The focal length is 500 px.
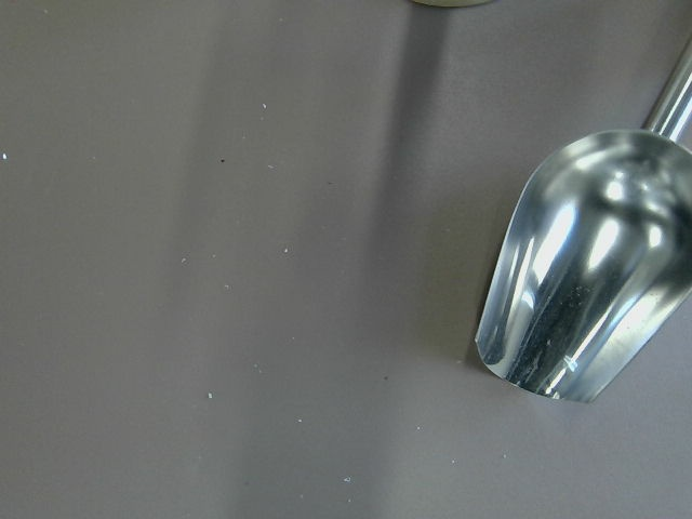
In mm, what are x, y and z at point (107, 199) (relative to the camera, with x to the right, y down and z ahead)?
(-153, -37, 320)

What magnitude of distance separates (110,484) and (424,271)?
23.1 cm

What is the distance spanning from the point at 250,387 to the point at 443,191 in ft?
0.54

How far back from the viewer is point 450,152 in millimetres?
301

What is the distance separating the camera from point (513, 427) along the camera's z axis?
0.934ft

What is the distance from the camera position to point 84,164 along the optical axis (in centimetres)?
32.3

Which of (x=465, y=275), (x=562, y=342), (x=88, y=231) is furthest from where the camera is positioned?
(x=88, y=231)

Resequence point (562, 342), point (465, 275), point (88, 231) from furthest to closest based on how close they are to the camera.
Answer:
point (88, 231) > point (465, 275) > point (562, 342)

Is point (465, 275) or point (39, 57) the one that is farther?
point (39, 57)

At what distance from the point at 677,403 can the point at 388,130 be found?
22.7 cm

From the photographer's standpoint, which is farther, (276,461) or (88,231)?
(88,231)

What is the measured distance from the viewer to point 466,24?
30.6 cm

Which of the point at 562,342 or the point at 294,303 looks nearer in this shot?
the point at 562,342

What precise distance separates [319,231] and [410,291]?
2.58 inches

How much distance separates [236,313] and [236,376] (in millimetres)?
38

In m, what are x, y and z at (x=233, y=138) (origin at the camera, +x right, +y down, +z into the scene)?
(-0.072, -0.075, 0.315)

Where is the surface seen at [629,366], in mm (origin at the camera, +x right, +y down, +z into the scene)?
(159, 61, 281)

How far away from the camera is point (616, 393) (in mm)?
281

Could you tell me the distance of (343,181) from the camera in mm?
306

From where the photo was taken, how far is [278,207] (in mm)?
308

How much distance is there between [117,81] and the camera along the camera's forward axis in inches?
12.83

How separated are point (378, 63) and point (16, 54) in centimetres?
24.4

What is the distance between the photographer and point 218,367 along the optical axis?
304mm
